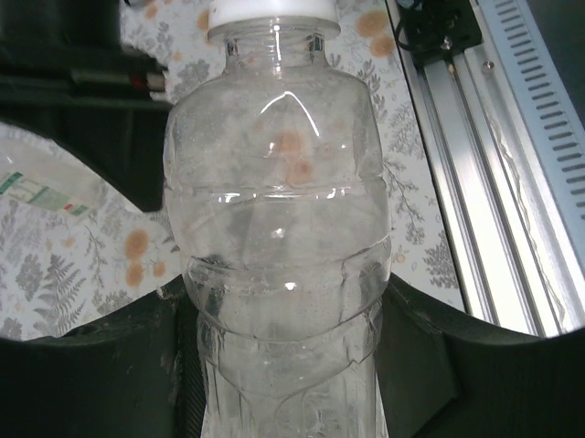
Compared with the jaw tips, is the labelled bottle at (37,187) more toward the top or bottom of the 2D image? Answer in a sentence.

The labelled bottle at (37,187) is nearer the top of the 2D image than the jaw tips.

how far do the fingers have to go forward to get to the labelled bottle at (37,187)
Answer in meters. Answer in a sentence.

The labelled bottle at (37,187) lies ahead of the gripper tips, along the gripper axis, by 0.231 m.

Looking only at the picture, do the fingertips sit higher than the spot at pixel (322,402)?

Yes.

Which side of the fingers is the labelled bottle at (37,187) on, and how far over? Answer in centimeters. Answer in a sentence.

With respect to the gripper tips, the lateral displacement of the labelled bottle at (37,187) is 31.8 cm to the left.

